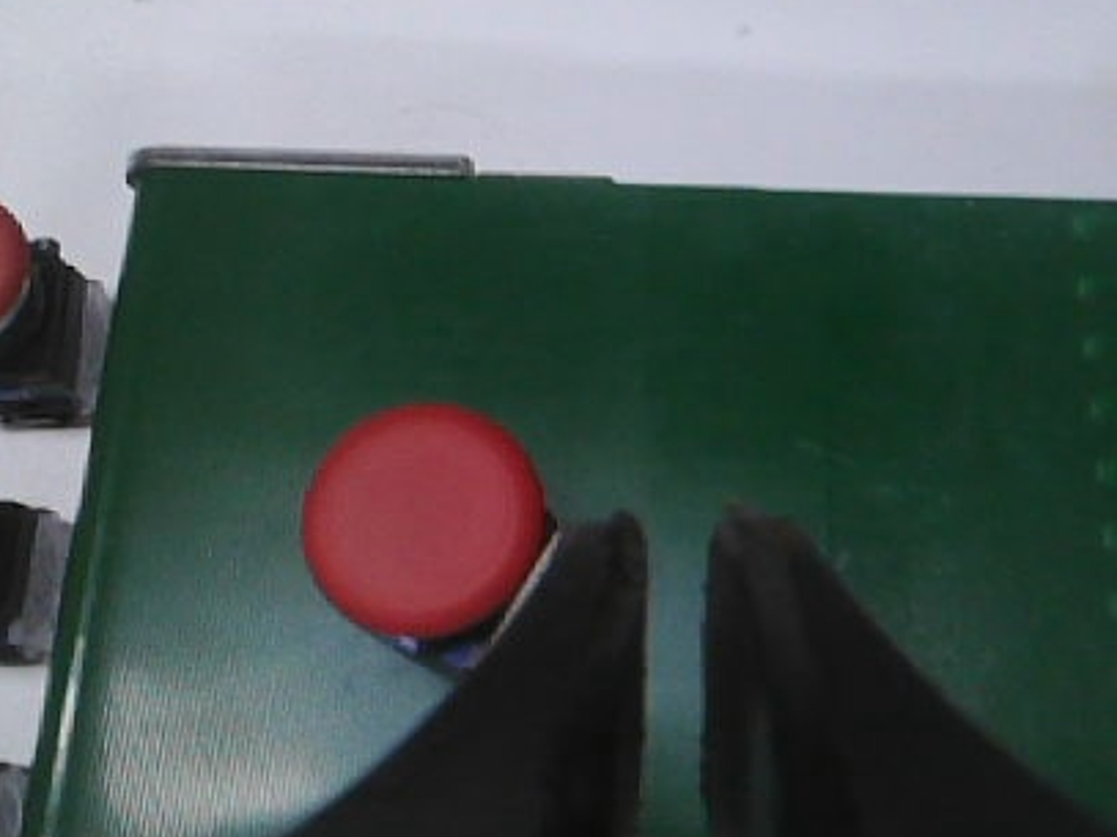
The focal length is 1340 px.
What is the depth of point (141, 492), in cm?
28.7
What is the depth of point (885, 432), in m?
0.301
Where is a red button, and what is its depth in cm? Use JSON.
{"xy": [424, 503], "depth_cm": 24.7}
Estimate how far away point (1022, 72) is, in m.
0.418
